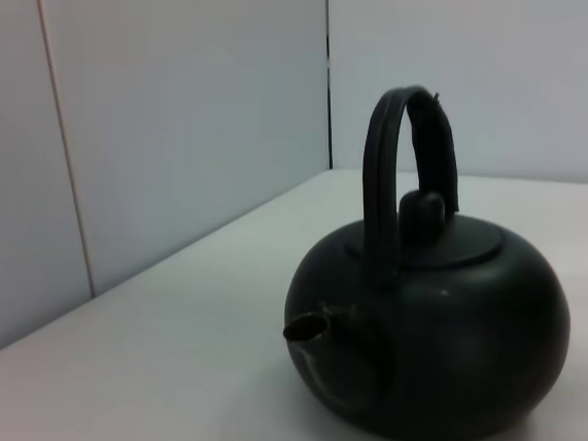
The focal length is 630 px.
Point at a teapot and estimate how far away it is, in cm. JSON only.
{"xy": [426, 332], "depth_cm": 25.9}
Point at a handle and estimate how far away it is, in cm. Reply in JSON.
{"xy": [430, 128], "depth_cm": 31.9}
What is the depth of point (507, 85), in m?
0.666
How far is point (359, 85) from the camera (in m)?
0.748
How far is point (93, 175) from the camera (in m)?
0.470
